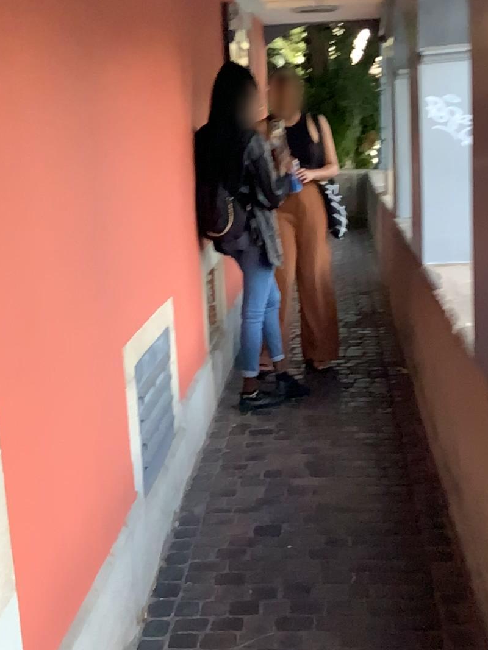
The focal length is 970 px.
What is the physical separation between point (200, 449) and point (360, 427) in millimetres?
736

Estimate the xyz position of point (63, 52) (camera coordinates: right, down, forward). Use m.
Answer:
(-0.40, -0.61, 2.19)

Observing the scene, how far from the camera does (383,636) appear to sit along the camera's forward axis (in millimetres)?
2617

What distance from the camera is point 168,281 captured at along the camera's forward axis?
354cm

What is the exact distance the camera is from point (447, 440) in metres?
3.71

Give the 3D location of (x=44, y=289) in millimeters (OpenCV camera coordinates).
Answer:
(-413, -72, 2035)

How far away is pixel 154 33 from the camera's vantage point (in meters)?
3.33

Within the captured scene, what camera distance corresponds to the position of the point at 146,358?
309 centimetres

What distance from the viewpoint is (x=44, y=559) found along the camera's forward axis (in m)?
2.00

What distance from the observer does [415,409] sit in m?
4.41

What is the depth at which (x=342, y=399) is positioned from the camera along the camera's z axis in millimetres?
4715

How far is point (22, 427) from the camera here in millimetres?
1860

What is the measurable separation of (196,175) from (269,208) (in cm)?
44

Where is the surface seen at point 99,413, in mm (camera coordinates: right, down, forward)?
(-363, 223, 2453)
